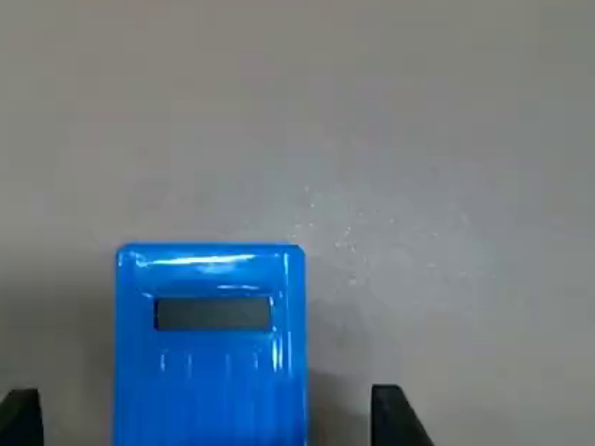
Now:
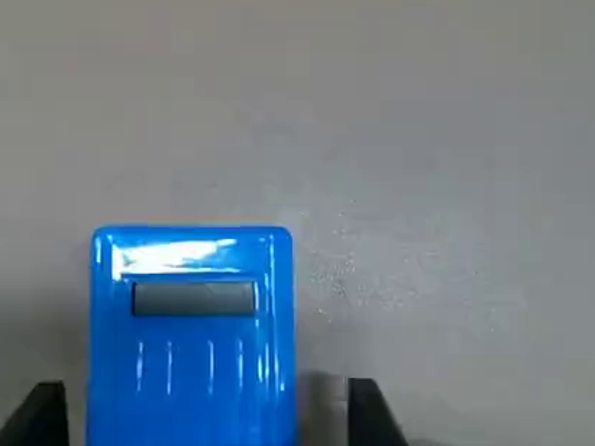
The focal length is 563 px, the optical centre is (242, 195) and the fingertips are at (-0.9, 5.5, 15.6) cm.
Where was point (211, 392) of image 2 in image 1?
[229, 399]
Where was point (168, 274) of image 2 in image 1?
[188, 290]
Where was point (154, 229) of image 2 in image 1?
[174, 246]
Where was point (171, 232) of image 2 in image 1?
[190, 249]
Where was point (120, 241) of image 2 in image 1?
[143, 258]
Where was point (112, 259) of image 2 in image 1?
[135, 275]
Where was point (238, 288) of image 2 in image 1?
[254, 304]
